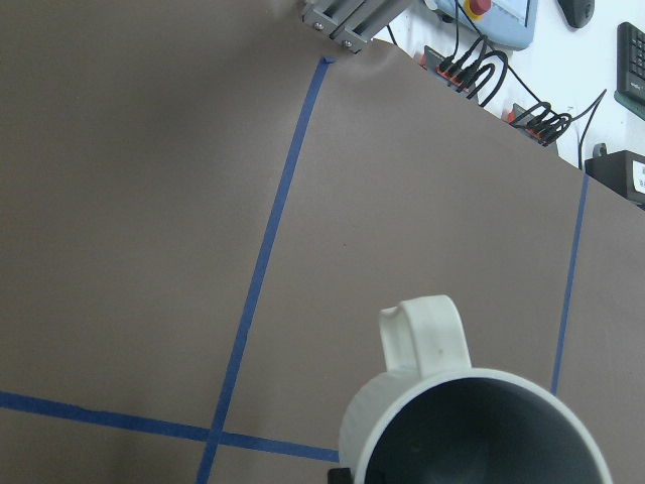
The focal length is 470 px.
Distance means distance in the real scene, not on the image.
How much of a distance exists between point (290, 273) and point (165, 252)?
10.8 centimetres

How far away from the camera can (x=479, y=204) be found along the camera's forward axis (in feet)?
1.742

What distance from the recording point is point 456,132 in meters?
0.523

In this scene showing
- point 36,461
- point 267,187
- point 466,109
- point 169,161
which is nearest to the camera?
point 36,461

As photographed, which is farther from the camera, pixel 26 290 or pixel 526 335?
pixel 526 335

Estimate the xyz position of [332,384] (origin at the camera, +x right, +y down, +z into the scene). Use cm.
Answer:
(0.8, 12.7, 42.5)

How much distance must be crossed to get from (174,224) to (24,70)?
150 mm

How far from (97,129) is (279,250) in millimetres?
172

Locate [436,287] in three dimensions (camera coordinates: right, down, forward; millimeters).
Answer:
(119, 45, 492)

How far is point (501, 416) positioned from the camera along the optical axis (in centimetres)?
19.0

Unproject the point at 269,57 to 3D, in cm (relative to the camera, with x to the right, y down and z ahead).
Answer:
(-4.8, -16.9, 42.4)

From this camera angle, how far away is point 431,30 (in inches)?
25.83

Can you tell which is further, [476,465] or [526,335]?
[526,335]

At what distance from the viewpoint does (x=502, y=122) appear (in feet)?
1.835

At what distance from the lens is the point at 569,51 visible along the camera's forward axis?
2.648ft

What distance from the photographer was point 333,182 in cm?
44.4

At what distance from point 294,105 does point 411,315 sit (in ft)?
1.041

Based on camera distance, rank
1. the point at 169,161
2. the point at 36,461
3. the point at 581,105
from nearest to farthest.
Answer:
the point at 36,461 < the point at 169,161 < the point at 581,105

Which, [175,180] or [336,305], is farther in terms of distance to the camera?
[336,305]

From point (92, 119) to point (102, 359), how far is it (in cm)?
17.8

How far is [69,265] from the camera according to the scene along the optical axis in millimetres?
336

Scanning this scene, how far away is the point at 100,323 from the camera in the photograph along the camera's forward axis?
1.123ft

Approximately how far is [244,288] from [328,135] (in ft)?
0.544
